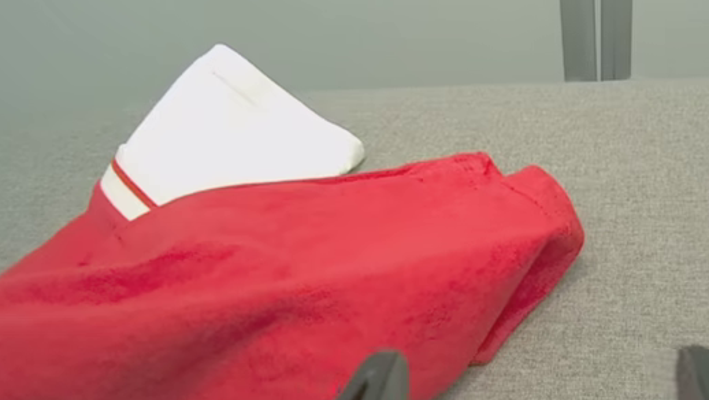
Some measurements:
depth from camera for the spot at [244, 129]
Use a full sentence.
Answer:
The depth of the spot at [244, 129] is 37.8 centimeters.
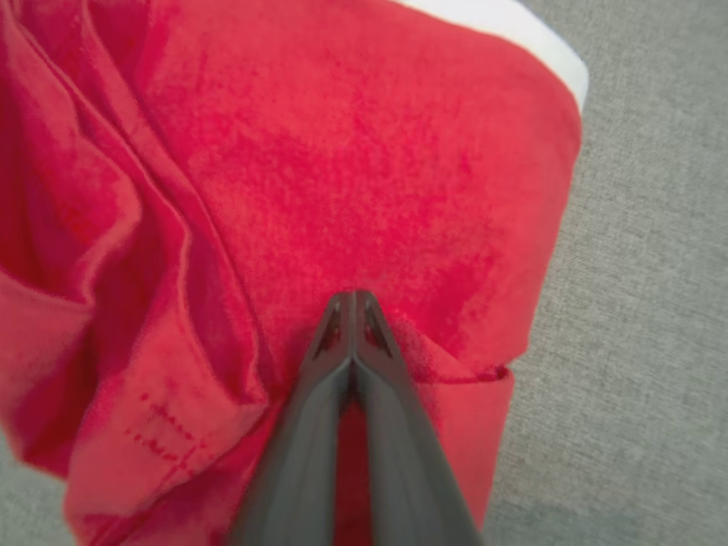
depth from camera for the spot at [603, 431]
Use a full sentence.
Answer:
The depth of the spot at [603, 431] is 11.7 centimeters.
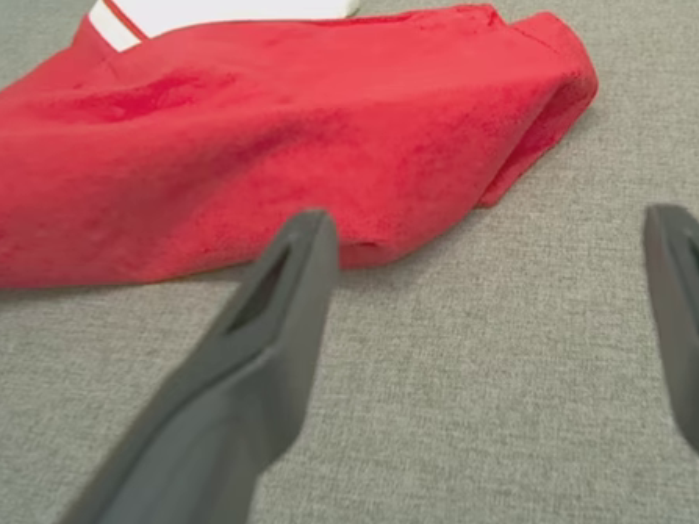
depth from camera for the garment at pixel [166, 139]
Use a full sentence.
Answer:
The depth of the garment at pixel [166, 139] is 25.3 centimeters.
